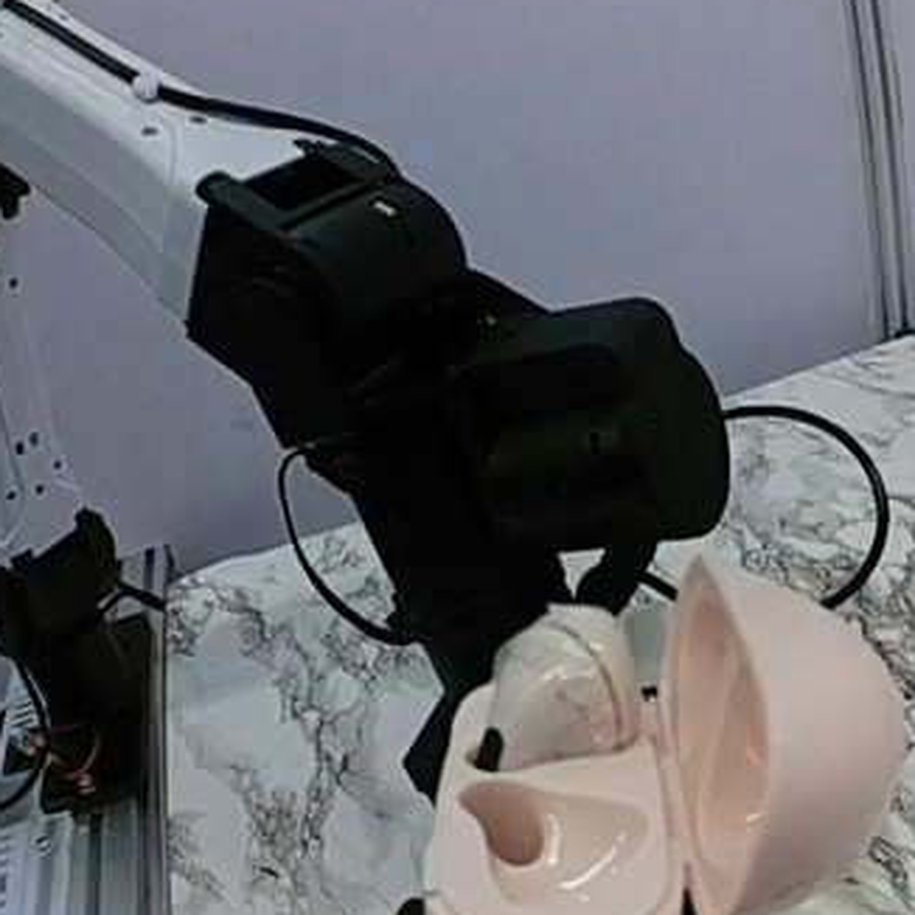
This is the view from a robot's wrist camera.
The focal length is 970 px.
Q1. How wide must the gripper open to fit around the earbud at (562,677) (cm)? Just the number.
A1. 1.3

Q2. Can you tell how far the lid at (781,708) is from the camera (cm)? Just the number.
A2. 6.7

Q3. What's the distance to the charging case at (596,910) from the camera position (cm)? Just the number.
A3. 6.6

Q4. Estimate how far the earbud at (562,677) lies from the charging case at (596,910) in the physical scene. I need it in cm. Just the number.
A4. 2.7

